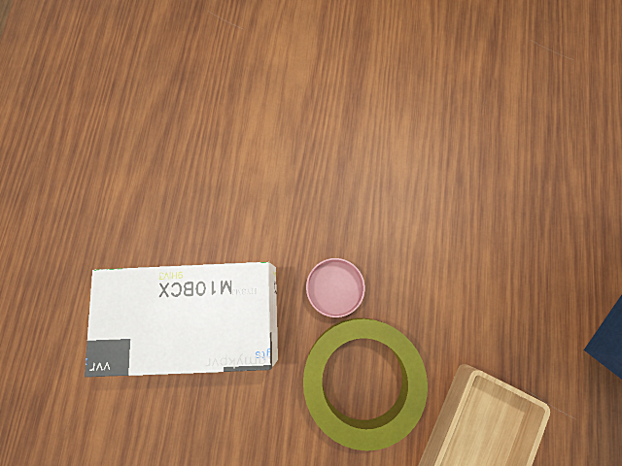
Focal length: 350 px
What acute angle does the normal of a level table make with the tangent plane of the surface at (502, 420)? 90 degrees
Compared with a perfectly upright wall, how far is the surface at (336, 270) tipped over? 90 degrees
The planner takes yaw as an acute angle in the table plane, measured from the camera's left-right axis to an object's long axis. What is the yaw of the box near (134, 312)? 2 degrees
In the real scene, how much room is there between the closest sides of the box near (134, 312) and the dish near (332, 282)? 3.1 cm
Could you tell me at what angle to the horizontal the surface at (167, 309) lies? 0 degrees
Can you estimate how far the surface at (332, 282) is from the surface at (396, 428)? 13.9 cm
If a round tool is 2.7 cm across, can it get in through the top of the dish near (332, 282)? yes
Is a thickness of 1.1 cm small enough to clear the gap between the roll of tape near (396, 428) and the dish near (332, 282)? no
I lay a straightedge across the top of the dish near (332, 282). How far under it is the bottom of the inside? 1.4 cm
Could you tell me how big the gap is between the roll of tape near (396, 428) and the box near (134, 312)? 2.7 cm
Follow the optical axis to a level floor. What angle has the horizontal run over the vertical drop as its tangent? 11 degrees
